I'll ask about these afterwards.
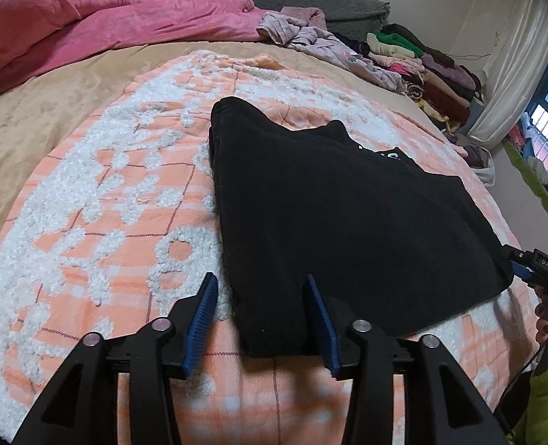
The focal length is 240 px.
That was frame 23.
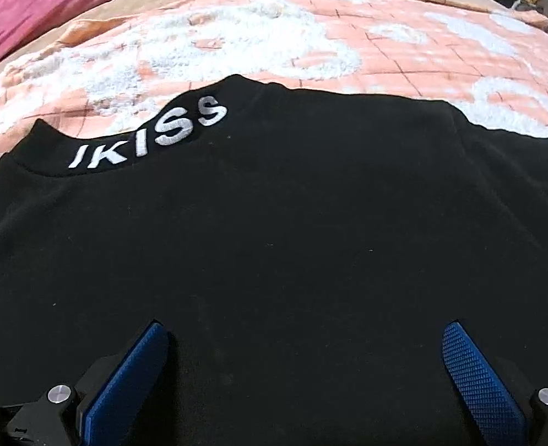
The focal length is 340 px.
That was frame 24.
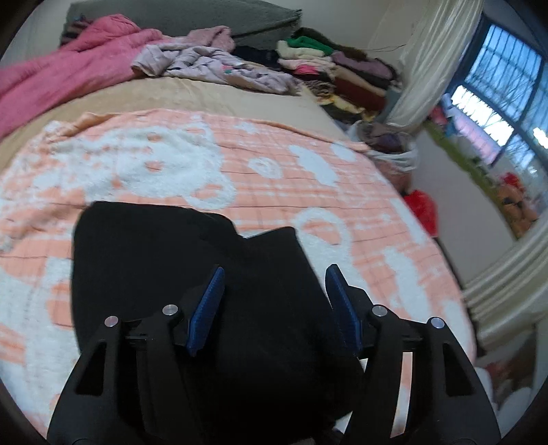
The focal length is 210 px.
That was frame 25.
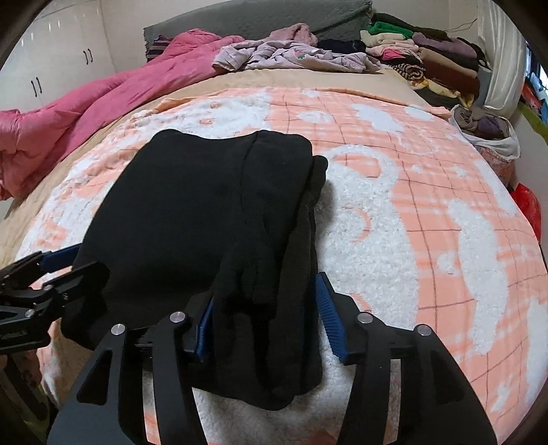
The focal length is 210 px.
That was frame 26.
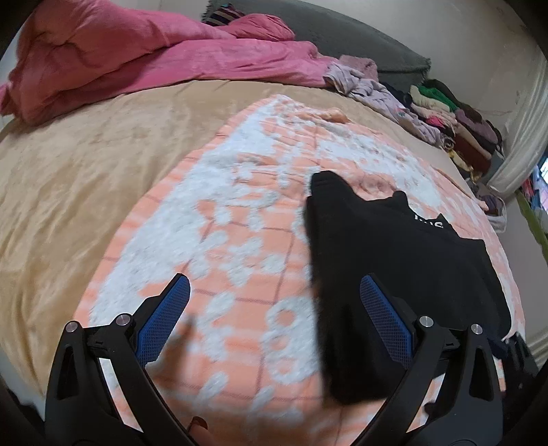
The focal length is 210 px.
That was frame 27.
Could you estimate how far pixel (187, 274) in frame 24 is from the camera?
0.119 m.
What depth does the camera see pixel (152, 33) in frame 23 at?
0.458 m.
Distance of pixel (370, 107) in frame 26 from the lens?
0.367 m.
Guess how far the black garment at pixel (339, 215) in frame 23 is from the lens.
0.181 m.
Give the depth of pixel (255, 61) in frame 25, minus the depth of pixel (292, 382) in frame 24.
1.167 m.
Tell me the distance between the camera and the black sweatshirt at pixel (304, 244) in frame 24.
0.124 m.
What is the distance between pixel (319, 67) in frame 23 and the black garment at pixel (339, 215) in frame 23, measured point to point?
0.707 m.
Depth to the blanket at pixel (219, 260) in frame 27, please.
0.174 m.
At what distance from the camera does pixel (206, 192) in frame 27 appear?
0.213 m.
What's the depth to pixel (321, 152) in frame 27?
0.336 m.
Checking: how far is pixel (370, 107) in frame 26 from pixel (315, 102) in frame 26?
0.121 m.
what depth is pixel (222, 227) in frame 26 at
0.132 m.
